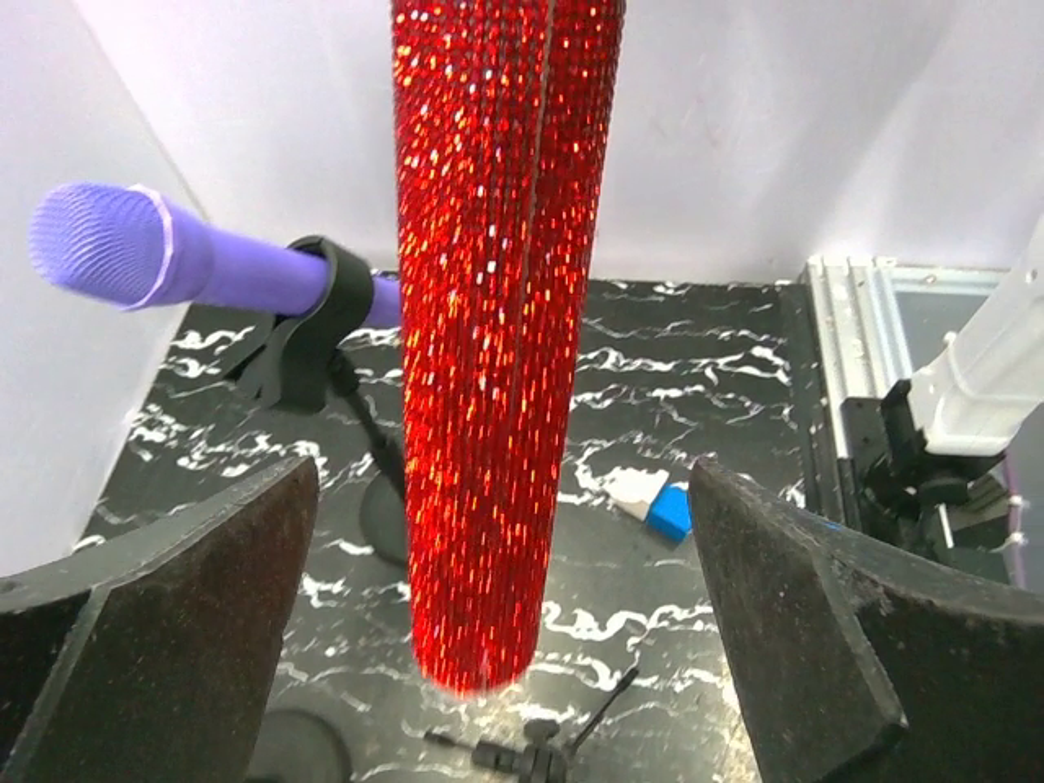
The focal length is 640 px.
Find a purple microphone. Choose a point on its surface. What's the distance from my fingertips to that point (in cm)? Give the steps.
Where the fingertips would meet: at (501, 475), depth ≈ 14.9 cm
Purple microphone: at (121, 245), depth ≈ 23.7 cm
Forward = object depth − fingertip depth = 23.7 − 14.9 = 8.8 cm
Right of the fingertips ≈ -14.4 cm
Down from the fingertips ≈ -7.5 cm
Straight-line distance = √(forward² + right² + down²) = √(8.8² + (-14.4)² + (-7.5)²) = 18.5 cm
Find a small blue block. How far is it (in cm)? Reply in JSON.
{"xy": [669, 517], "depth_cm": 57.3}
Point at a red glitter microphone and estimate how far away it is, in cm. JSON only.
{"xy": [480, 327], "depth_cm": 12.7}
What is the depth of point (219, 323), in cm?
76.5
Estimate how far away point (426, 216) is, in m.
0.120
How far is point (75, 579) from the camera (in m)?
0.076
